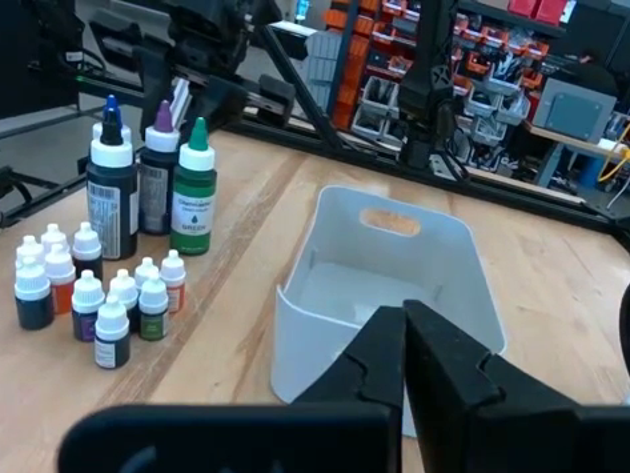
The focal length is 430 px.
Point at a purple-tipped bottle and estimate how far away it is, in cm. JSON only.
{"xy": [159, 157], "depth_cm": 36.4}
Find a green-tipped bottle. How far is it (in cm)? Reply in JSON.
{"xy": [193, 185], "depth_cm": 35.8}
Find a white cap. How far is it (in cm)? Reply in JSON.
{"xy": [111, 325], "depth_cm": 25.1}
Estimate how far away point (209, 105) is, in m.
0.379
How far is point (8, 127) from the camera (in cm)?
241.2
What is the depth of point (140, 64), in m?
0.373
